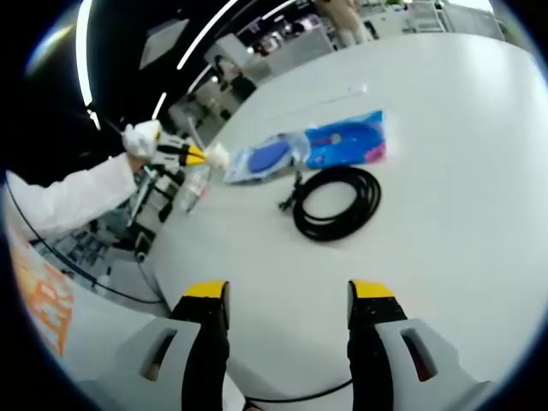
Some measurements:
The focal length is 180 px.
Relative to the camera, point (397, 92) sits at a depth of 10.1 inches.
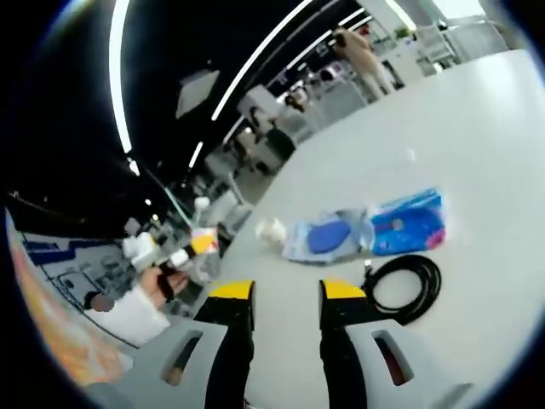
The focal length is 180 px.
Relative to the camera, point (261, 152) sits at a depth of 174.4 inches.
